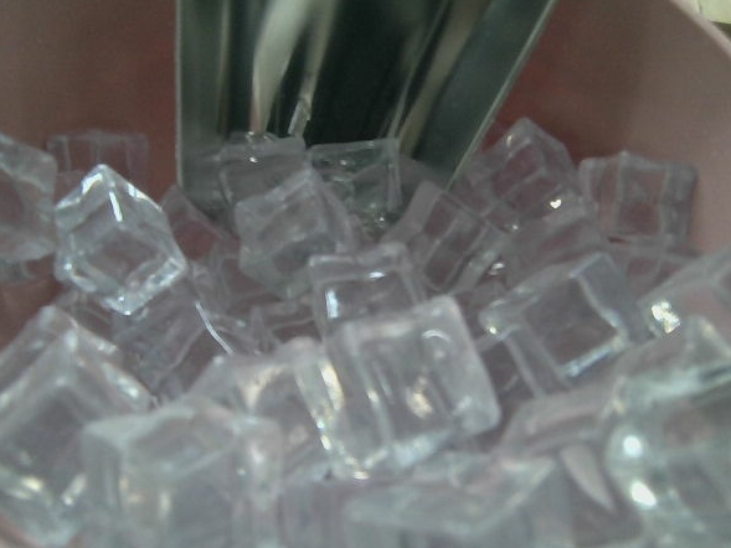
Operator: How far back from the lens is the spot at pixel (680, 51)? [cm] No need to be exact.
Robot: 17
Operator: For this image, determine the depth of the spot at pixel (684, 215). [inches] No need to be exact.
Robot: 7
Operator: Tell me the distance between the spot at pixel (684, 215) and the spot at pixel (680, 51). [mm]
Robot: 47
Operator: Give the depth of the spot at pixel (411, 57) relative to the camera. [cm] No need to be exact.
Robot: 17
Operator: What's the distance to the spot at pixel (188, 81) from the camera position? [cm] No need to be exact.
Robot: 17
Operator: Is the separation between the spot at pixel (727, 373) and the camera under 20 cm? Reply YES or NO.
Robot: YES
